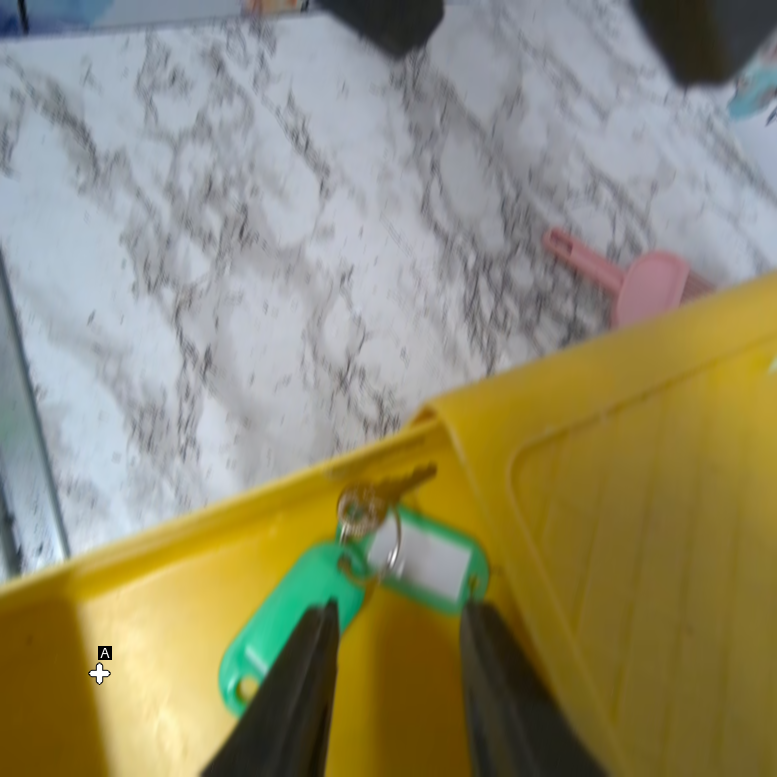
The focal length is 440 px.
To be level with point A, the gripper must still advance 0.8 centimeters.
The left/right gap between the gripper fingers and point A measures 7.7 centimeters to the left.
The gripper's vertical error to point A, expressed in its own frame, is 2.7 centimeters down.
